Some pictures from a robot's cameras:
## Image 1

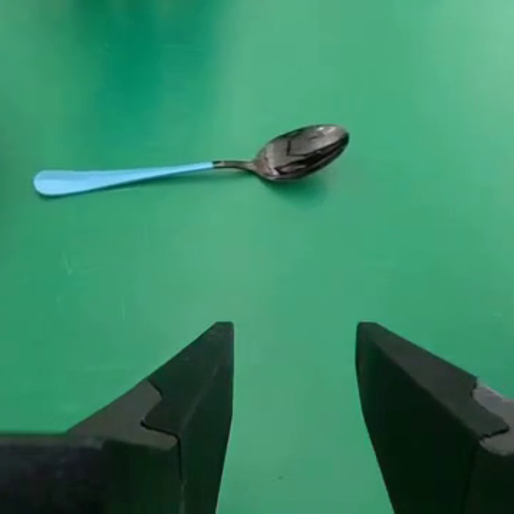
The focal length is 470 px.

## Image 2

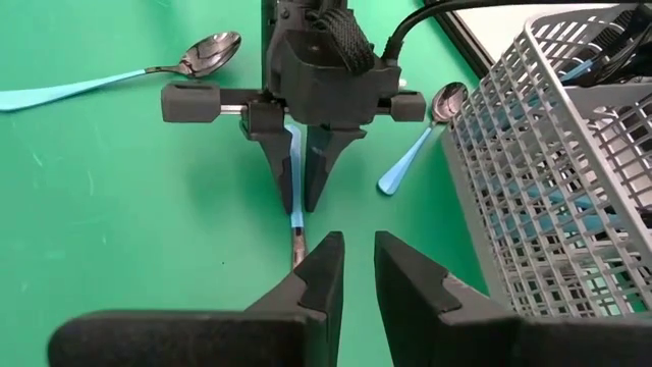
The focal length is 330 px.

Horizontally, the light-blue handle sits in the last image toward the left.
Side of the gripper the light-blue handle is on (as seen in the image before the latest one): left
